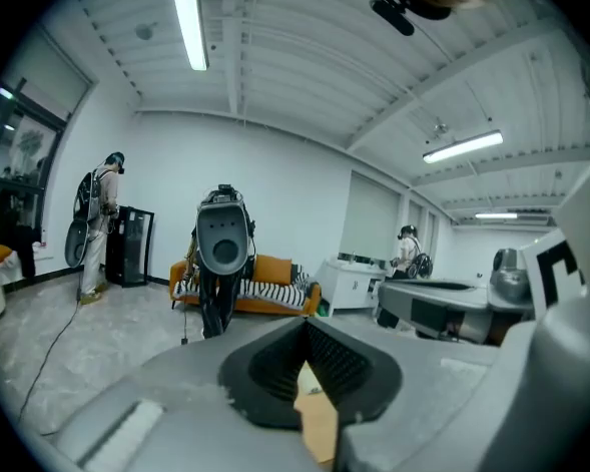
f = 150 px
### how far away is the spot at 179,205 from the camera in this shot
1.819 m

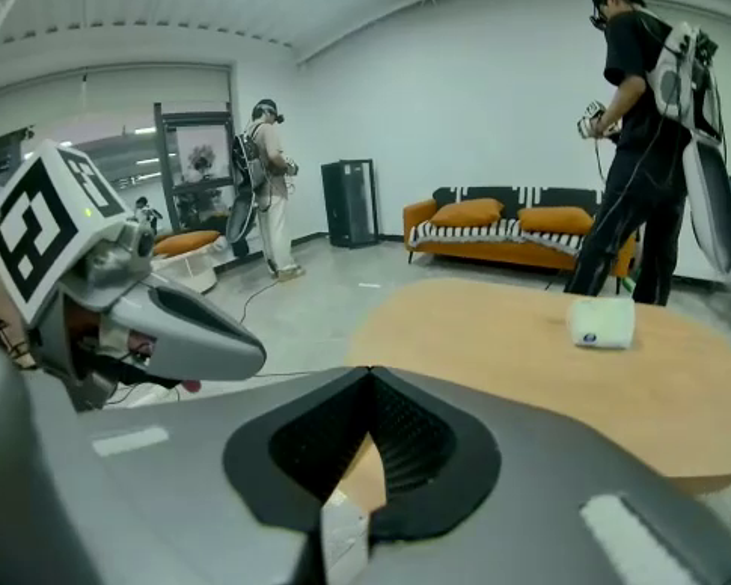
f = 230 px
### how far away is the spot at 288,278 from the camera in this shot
2.038 m

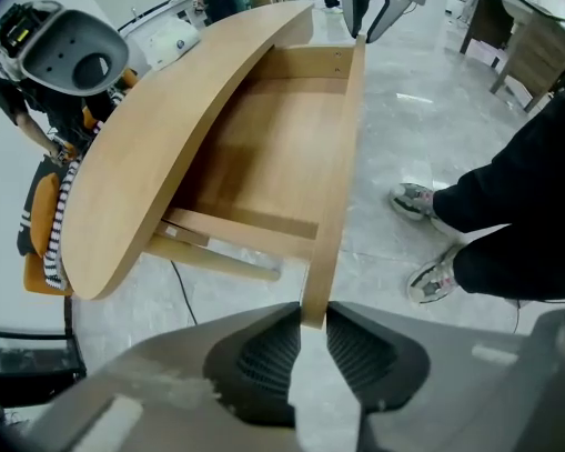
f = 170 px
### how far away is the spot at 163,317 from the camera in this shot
0.606 m

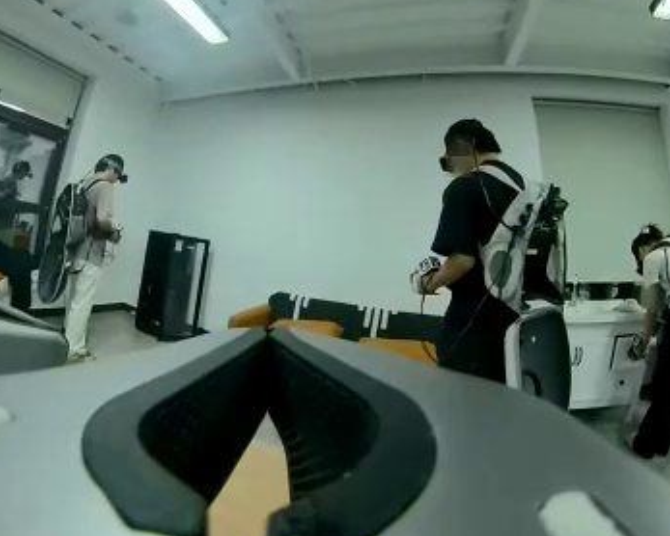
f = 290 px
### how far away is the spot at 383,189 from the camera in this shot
2.344 m

